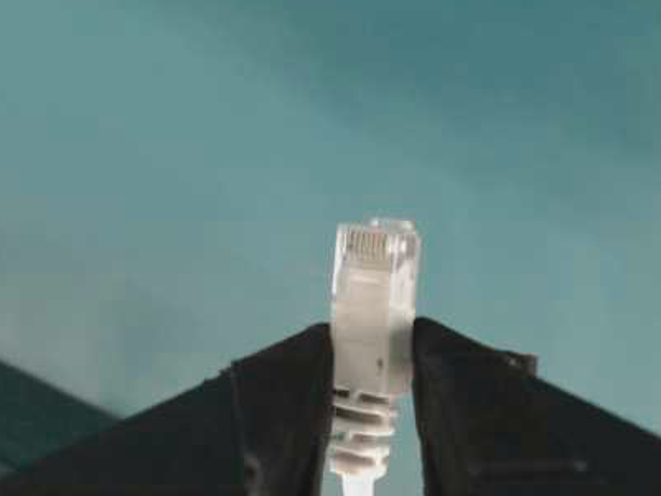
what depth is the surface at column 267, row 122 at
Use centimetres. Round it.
22
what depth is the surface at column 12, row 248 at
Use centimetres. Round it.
24
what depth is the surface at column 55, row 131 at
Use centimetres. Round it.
23
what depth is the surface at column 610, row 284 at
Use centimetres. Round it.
21
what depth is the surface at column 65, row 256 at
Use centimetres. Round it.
23
